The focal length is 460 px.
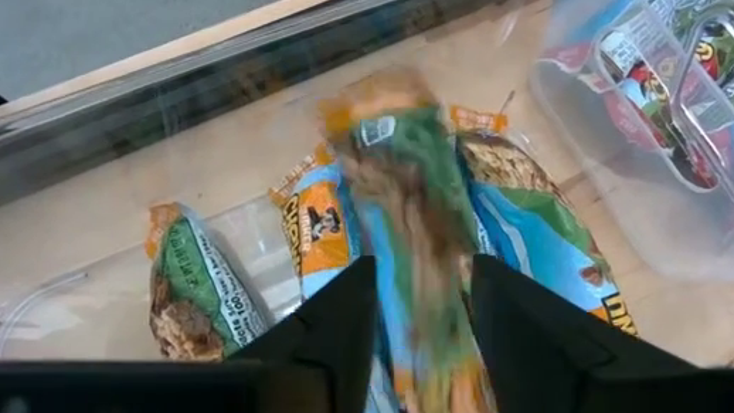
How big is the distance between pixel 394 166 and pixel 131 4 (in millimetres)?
1388

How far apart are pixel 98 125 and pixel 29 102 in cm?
3.0

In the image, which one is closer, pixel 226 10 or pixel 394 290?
pixel 394 290

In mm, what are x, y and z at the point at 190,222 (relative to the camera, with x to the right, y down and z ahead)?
(-60, 5, 159)

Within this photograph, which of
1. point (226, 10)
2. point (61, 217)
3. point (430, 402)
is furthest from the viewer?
point (226, 10)

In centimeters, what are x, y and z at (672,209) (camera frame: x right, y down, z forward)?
(13.0, 0.1, 18.8)

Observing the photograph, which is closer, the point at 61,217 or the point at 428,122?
the point at 428,122

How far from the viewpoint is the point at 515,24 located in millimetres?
217

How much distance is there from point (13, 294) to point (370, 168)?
0.15 meters

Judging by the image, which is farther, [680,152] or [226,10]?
[226,10]

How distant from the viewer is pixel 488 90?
20.8 centimetres

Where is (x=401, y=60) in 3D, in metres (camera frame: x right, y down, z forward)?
(0.016, -0.068, 0.213)

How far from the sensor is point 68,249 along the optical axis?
19.0 cm

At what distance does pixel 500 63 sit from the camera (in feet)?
0.69

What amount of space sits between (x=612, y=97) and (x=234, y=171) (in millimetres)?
160

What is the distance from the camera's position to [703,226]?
7.27 inches

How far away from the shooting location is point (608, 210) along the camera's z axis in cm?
19.2

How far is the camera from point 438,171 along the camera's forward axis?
16.6cm

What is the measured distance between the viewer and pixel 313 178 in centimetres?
16.1

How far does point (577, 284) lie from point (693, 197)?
81 millimetres

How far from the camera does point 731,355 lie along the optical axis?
0.575 ft

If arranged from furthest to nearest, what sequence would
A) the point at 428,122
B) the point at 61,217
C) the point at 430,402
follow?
1. the point at 61,217
2. the point at 428,122
3. the point at 430,402

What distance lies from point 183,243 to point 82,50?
1340 mm
